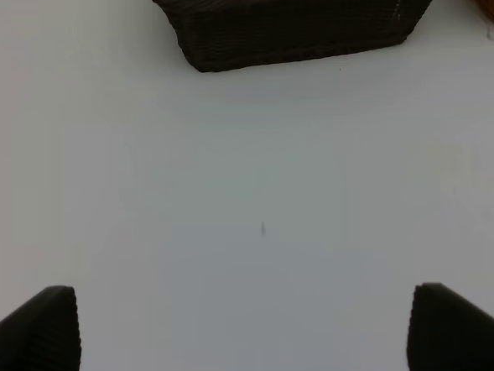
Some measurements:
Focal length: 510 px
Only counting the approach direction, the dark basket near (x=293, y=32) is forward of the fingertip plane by 0.413 m.
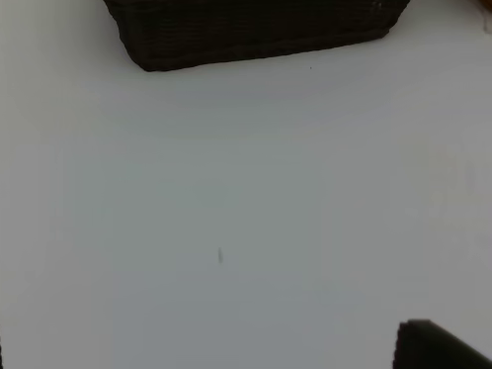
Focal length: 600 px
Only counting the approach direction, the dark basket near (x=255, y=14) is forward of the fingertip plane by 0.405 m.
